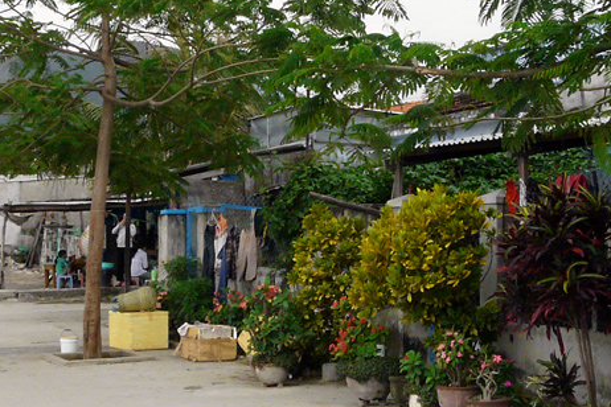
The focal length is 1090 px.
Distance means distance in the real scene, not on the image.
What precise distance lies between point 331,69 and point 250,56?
7577mm

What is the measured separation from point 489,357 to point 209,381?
464 cm

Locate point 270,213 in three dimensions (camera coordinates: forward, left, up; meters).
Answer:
(15.63, 0.50, -0.14)

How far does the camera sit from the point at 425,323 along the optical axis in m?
10.6

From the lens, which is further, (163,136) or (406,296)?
(163,136)

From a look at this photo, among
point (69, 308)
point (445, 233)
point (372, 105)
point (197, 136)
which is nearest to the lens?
point (372, 105)

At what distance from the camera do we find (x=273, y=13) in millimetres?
11003

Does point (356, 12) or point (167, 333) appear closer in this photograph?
point (356, 12)

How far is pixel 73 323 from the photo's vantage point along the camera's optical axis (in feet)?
71.8

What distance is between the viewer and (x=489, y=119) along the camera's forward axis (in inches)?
287

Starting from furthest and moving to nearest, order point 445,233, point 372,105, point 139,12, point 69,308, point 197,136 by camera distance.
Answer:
1. point 69,308
2. point 197,136
3. point 139,12
4. point 445,233
5. point 372,105

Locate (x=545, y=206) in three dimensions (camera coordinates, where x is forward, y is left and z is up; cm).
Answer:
(965, -215, -3)

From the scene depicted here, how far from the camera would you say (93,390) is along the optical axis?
13.1m

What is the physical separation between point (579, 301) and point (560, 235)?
59 cm

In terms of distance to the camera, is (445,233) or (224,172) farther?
(224,172)

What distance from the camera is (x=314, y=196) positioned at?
15044mm

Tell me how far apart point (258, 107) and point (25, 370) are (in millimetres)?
5471

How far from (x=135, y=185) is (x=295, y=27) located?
10187 millimetres

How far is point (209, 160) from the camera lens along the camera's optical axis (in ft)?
55.0

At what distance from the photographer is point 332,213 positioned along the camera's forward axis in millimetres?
15198

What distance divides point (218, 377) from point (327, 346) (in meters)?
1.53

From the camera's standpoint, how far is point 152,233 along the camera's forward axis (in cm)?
2976

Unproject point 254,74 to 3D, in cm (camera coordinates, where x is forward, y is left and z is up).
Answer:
(1411, 66, 168)
